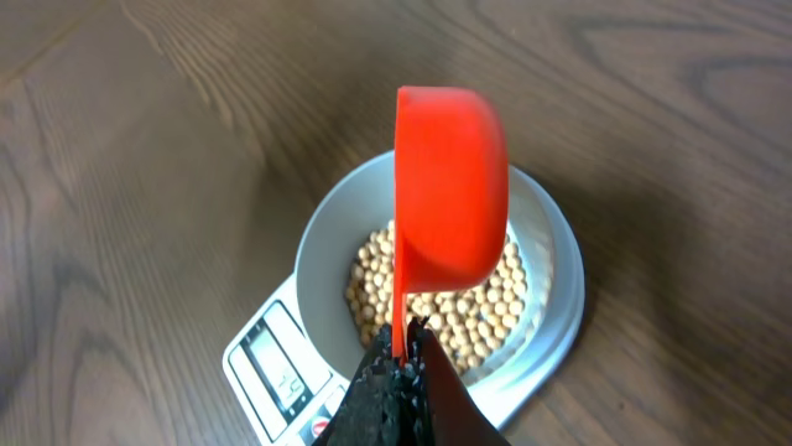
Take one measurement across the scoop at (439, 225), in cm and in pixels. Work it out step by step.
Real size ~ 2.7 cm
Edge pixels: (396, 225), (505, 226)
Size in pixels = sqrt((505 - 396)**2 + (226 - 225)**2) = 109 px
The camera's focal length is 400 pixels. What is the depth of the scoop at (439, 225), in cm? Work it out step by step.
Depth = focal length * real size / size in pixels = 400 * 2.7 / 109 = 9.9 cm
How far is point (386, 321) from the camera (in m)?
0.203
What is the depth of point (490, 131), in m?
0.101
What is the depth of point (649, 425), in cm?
19.1
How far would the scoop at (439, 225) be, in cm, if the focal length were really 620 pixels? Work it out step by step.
Depth = focal length * real size / size in pixels = 620 * 2.7 / 109 = 15.4 cm
